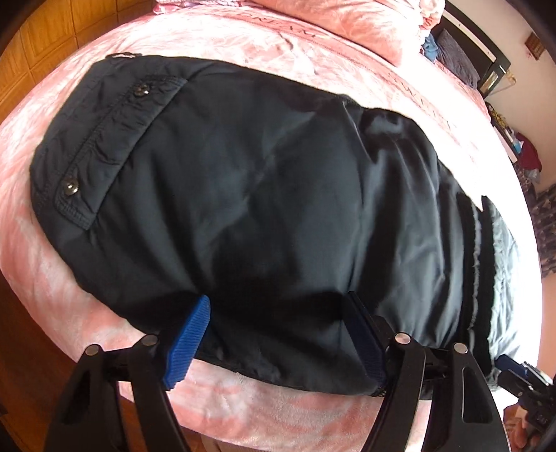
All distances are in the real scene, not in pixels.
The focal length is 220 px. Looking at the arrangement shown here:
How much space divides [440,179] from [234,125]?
198 millimetres

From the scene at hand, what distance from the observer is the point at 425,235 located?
13.2 cm

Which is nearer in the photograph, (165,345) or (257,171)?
(165,345)

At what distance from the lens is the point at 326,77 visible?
259 mm

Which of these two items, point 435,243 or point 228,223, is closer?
point 228,223

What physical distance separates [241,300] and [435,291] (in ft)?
0.440

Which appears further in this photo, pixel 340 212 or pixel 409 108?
pixel 409 108

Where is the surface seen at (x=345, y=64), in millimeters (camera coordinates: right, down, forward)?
(119, -288, 300)

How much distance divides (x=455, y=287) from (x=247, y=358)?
0.164 m

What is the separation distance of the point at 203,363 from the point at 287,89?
0.196 meters

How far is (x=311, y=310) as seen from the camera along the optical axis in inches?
4.22

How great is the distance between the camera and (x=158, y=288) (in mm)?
98

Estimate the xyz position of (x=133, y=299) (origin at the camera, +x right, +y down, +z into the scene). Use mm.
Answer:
(-77, 38, 94)

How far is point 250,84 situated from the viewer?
0.444ft

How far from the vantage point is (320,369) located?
0.103 metres

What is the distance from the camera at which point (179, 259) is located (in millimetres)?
102

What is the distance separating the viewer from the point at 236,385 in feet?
0.344
